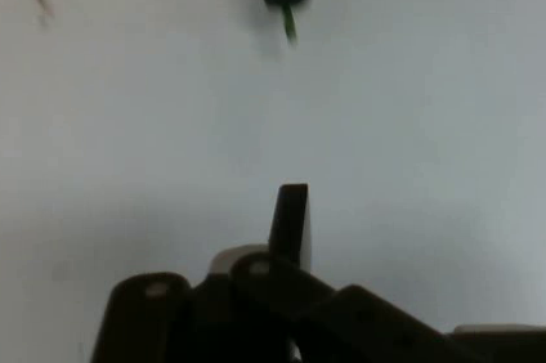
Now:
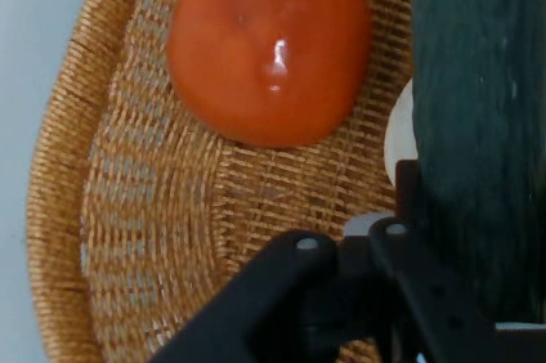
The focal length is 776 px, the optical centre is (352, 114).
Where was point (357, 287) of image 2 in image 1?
moved
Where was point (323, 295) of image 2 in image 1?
moved
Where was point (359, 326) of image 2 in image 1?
moved
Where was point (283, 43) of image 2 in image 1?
out of view
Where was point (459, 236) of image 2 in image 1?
out of view
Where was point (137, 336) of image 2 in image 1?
out of view
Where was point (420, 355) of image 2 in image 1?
on the gripper
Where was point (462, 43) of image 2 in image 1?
out of view
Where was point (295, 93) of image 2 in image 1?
out of view
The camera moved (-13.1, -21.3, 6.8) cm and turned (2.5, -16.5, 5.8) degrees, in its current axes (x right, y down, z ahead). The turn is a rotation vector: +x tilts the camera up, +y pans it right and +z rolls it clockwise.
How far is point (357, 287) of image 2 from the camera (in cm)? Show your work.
In image 1: it moved, so can't triangulate
Depth by eye ≈ 14.4 cm
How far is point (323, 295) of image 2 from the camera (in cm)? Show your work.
In image 1: it moved, so can't triangulate
Depth by eye ≈ 14.2 cm
